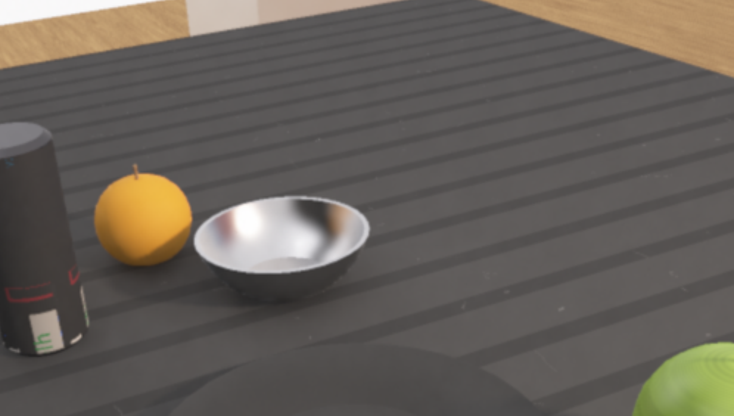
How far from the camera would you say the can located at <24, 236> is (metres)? 0.540 m
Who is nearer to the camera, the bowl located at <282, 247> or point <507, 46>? The bowl located at <282, 247>
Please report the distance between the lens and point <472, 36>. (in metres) 1.213 m
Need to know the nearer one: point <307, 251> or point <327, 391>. Point <327, 391>
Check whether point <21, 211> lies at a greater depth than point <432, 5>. No
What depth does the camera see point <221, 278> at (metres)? 0.606 m
